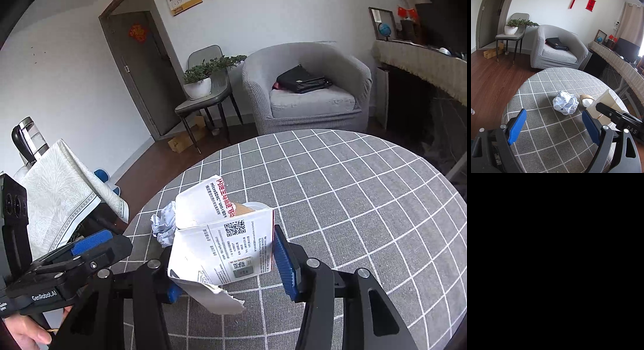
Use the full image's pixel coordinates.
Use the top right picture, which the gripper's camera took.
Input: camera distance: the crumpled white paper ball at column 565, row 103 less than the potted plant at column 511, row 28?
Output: yes
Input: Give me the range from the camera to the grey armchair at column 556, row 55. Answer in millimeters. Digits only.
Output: 933
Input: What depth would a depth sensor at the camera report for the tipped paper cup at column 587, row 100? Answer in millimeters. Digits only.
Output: 202
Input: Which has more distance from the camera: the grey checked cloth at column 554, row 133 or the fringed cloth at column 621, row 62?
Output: fringed cloth
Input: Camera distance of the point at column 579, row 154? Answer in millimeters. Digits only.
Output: 114
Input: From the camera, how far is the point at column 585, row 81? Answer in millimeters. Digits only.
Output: 320
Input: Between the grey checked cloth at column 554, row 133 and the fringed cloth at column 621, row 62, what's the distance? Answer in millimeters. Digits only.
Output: 1094
